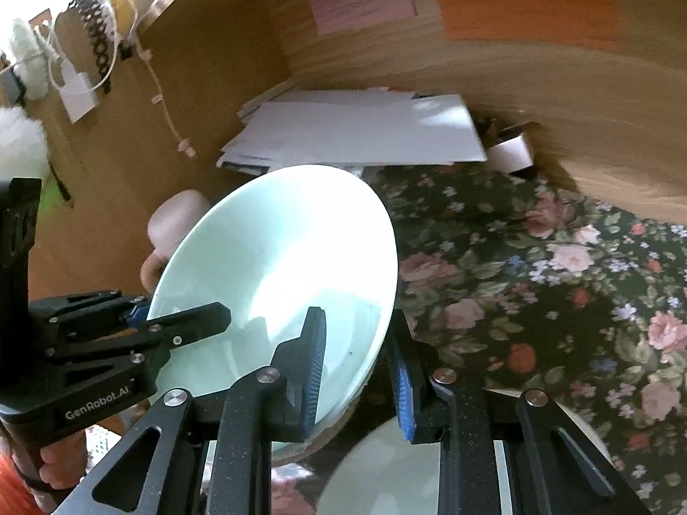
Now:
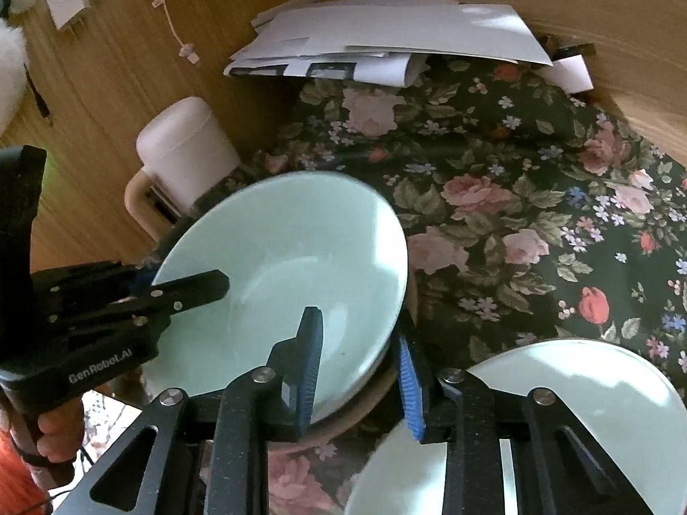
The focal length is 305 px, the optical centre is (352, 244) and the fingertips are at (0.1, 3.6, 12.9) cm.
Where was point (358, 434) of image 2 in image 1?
[328, 457]
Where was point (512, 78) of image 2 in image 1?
[454, 171]
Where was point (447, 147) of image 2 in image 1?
[406, 229]
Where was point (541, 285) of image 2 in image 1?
[475, 345]
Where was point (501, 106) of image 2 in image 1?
[446, 195]
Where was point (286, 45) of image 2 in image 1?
[267, 145]
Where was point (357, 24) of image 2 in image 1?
[327, 122]
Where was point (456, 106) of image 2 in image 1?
[408, 197]
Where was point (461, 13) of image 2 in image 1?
[412, 111]
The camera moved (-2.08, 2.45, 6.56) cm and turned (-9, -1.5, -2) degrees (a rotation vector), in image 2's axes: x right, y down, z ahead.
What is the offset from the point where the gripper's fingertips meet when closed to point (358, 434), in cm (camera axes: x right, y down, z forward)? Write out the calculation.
Match in image 1: (328, 457)
Lens distortion: too large to triangulate
Estimated depth ≈ 15.0 cm
Right of the camera ≈ 0.3 cm
Down from the camera ≈ 10.9 cm
From the fingertips = (right, down, depth) - fingertips = (0.3, 10.9, 15.0) - (0.1, 3.6, 12.9) = (0.2, 7.3, 2.1) cm
Between the fingers? no
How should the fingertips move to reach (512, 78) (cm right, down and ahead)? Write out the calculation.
Match in image 1: (454, 171)
Lens distortion: too large to triangulate
Estimated depth ≈ 19.4 cm
Right of the camera ≈ 12.9 cm
Down from the camera ≈ -13.3 cm
From the fingertips = (right, down, depth) - fingertips = (12.9, -13.3, 19.4) - (0.1, 3.6, 12.9) = (12.8, -16.9, 6.5) cm
Between the fingers? no
